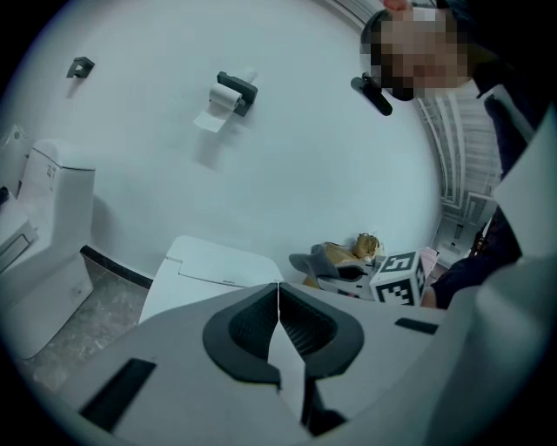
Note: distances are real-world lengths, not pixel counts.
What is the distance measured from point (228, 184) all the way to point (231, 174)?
0.04m

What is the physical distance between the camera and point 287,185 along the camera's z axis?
0.61 metres

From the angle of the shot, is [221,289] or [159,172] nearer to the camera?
[221,289]

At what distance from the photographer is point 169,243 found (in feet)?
1.69

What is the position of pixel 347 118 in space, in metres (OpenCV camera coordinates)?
(0.395, -0.592, 0.588)

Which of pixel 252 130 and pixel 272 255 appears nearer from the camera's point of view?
pixel 252 130

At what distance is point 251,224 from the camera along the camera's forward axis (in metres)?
0.62

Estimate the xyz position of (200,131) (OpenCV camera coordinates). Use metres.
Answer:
(-0.320, -0.373, 0.430)

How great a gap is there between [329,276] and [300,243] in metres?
0.48

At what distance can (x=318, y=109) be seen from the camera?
53.4 centimetres

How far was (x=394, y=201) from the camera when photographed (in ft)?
3.02

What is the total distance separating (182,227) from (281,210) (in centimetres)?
47.4

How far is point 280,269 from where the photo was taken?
2.456ft

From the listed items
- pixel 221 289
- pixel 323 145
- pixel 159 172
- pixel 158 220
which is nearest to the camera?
pixel 221 289

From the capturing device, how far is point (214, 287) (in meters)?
0.29

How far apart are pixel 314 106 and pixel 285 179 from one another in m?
0.42

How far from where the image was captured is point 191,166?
46.4 centimetres

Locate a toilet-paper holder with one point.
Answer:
[247, 91]

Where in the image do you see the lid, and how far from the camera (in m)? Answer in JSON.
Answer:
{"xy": [209, 270], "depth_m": 0.333}
